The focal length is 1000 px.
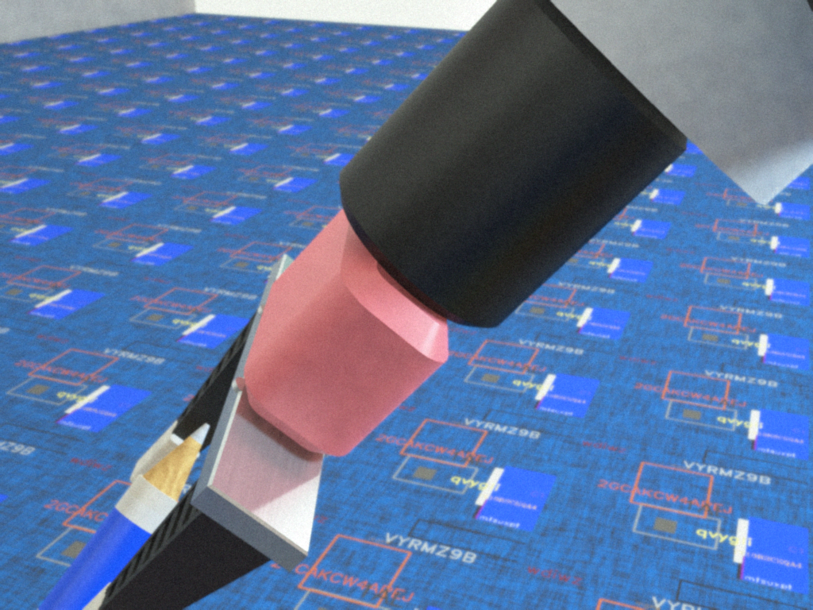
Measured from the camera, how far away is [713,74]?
0.152 m

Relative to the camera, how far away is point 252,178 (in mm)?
2011

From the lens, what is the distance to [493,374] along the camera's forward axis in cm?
119.1

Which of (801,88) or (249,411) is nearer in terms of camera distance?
(801,88)

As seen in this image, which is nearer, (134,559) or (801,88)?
(801,88)

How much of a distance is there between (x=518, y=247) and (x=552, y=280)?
132.6 cm

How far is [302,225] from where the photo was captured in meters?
1.721

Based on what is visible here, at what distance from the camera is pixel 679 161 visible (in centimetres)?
223.0

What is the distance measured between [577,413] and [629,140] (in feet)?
3.122

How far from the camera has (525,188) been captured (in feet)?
0.585

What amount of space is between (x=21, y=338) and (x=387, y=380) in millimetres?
1168

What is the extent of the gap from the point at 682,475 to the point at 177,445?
0.806 meters

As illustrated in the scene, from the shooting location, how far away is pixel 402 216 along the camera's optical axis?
0.185 meters

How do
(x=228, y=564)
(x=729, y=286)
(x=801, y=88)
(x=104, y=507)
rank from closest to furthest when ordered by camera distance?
(x=801, y=88) → (x=228, y=564) → (x=104, y=507) → (x=729, y=286)

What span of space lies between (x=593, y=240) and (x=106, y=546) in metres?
1.499

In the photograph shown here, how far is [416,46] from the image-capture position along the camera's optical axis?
3.956m

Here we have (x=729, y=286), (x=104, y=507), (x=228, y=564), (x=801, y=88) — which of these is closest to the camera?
(x=801, y=88)

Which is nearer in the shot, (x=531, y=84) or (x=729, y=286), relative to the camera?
(x=531, y=84)

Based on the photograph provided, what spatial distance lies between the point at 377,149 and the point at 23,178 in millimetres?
1942

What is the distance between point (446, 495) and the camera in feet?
3.097

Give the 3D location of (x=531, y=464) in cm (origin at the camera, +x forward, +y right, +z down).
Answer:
(100.0, 12.5, 15.9)

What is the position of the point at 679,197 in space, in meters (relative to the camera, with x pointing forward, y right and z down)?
(1.950, 0.531, -0.210)

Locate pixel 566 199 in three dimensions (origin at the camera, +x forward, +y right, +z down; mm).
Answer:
(180, 29, -19)
